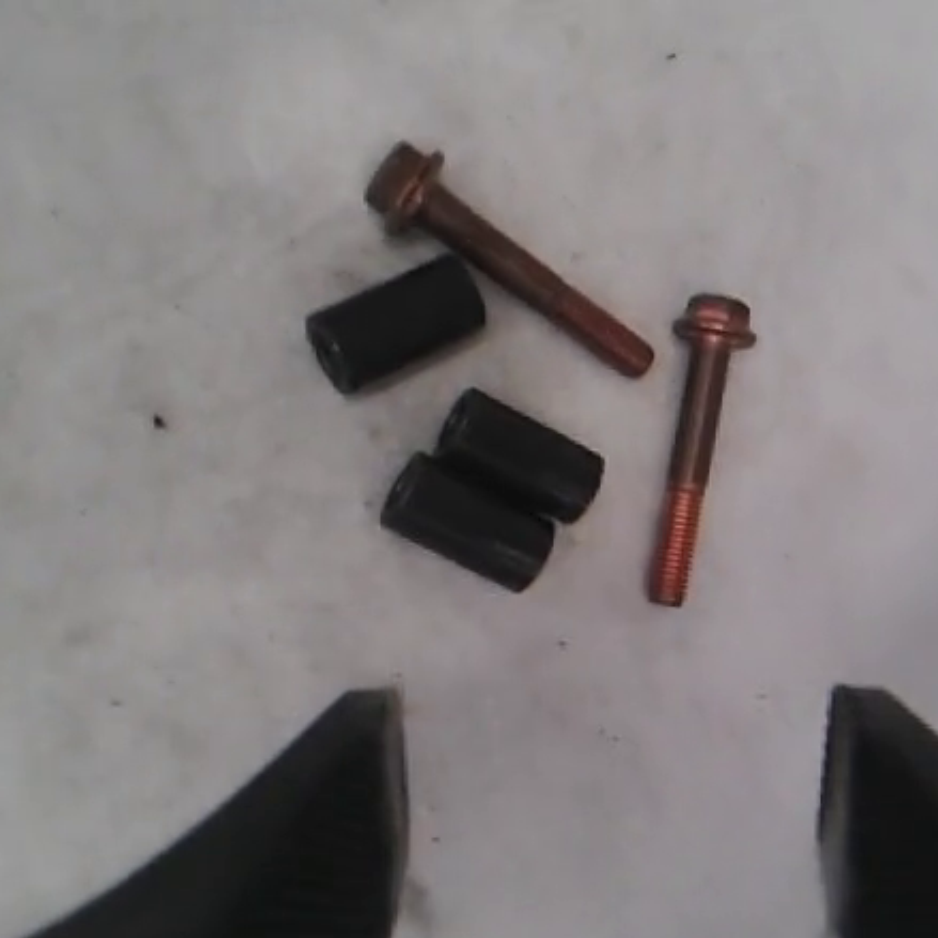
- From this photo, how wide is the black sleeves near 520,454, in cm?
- 1.6 cm
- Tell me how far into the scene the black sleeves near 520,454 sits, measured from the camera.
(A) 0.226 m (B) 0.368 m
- A
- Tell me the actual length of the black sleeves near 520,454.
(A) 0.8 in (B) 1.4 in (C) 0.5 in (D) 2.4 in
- B
